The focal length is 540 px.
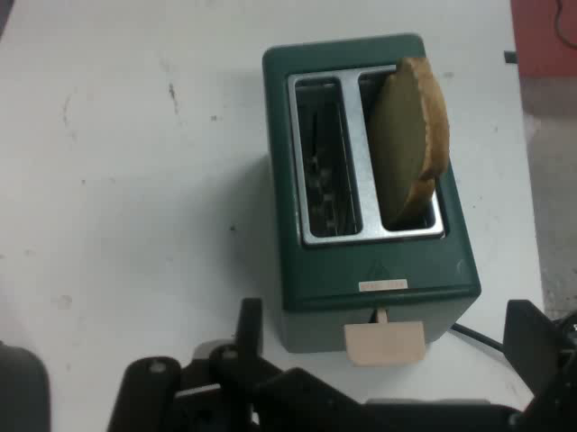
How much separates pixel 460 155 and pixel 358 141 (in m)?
0.216

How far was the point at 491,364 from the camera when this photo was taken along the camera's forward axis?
1.575 ft

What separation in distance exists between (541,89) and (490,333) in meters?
1.047

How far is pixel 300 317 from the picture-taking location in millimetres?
363

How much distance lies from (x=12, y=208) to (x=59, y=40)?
0.704ft

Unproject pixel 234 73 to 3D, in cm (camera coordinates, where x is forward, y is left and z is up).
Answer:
(61.5, 6.1, 16.0)

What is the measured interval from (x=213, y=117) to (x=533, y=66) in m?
1.089

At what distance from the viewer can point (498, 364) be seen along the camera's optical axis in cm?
48.0

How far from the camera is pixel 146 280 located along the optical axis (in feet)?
1.711

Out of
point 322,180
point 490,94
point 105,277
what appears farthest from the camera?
point 490,94

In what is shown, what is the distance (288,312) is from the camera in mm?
355

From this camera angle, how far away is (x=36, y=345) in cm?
50.0

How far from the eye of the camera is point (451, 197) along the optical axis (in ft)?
1.206

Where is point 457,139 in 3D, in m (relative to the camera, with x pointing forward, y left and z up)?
(0.570, -0.175, 0.079)

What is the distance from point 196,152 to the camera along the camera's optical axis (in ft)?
1.888

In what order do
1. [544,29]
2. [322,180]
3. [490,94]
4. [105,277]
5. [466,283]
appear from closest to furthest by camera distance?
[466,283], [322,180], [105,277], [490,94], [544,29]

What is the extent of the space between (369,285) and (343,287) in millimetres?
16

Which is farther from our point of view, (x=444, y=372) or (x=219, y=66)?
(x=219, y=66)

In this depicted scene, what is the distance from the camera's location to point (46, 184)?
566mm

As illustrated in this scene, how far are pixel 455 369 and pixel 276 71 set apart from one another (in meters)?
0.296

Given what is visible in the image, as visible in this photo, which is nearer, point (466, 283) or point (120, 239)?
point (466, 283)

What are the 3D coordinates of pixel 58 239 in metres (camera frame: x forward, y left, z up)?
(0.541, 0.227, -0.024)
